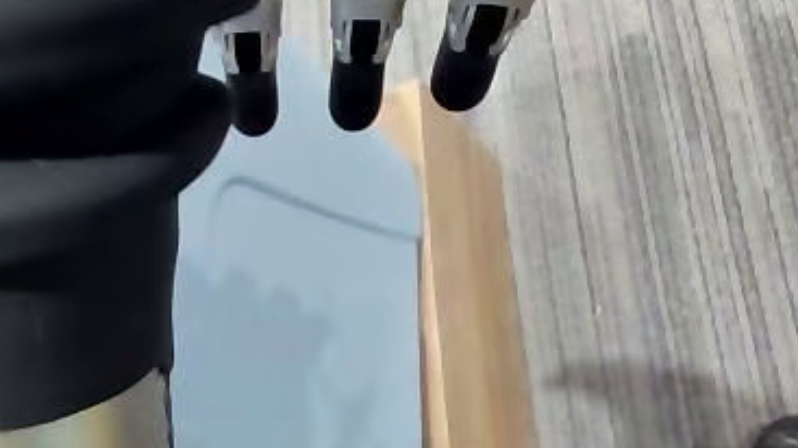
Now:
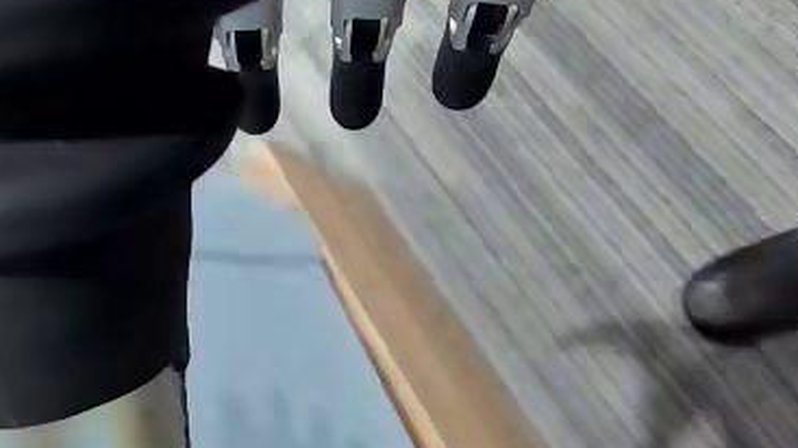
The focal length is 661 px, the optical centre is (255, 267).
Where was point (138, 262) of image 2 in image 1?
on the gripper
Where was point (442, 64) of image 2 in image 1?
on the gripper
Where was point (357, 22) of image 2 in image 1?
on the gripper
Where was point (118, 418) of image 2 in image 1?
on the gripper
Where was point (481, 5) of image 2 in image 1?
on the gripper
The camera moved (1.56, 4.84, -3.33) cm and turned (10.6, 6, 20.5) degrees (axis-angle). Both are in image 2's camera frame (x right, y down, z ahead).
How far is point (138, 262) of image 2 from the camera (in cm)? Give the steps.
Match in image 1: it moves with the camera, so can't triangulate
Depth by eye ≈ 6.4 cm
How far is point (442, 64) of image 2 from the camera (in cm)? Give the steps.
Match in image 1: it moves with the camera, so can't triangulate
Depth by eye ≈ 17.6 cm
